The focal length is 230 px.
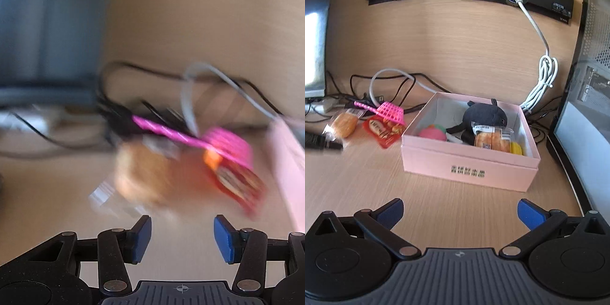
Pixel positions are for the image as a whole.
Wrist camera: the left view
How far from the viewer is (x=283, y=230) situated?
21.6cm

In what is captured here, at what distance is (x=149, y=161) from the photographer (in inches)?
9.31

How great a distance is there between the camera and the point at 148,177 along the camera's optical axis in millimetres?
226

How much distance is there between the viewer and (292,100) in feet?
1.09

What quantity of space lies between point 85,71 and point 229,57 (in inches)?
8.74

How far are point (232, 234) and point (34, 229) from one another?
0.19 m

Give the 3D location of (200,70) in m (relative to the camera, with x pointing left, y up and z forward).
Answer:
(-0.069, 0.125, 0.322)

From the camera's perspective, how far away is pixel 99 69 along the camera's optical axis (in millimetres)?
197

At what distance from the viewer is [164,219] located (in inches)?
8.85

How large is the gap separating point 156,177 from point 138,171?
20mm

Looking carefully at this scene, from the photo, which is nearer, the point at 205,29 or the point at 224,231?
the point at 224,231

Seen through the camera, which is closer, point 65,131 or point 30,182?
point 30,182

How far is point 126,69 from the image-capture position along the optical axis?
1.103 ft

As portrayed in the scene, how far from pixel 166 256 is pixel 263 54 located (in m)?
0.31

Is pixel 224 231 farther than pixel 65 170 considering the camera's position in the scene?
No

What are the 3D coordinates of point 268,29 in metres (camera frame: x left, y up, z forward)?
(-0.168, 0.190, 0.273)

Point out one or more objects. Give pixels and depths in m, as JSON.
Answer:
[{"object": "bun", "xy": [144, 174], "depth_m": 0.227}]

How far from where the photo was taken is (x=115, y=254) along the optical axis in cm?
7.8
